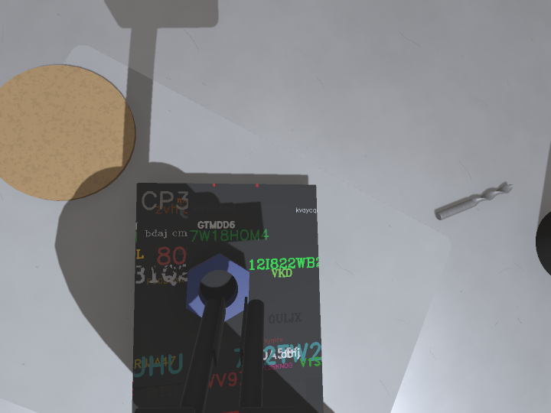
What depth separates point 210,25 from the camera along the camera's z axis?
260 millimetres

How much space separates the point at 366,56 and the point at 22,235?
30.1cm

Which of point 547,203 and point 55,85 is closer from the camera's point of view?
point 55,85

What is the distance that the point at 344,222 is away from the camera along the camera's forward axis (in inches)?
10.40

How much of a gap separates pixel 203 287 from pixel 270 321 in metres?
0.053

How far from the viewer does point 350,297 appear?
259mm

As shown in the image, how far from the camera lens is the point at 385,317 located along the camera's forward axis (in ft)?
0.861

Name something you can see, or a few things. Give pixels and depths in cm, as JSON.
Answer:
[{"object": "nut", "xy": [213, 265], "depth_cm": 20.4}, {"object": "book", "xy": [278, 278], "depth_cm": 23.1}, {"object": "coaster", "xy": [63, 133], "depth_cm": 22.8}]

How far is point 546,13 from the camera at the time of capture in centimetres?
32.6

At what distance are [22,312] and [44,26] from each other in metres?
0.204

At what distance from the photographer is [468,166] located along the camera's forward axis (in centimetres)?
29.1

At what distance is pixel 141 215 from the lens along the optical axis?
0.219m

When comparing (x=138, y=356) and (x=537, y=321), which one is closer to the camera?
(x=138, y=356)

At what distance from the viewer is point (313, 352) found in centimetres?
23.1

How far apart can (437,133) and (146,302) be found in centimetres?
27.4

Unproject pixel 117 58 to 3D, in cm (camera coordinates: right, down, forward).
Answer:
(-12.0, -11.2, 24.4)

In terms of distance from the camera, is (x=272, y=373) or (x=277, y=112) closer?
(x=272, y=373)

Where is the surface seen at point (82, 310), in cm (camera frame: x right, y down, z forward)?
(-13.3, 7.2, 22.3)
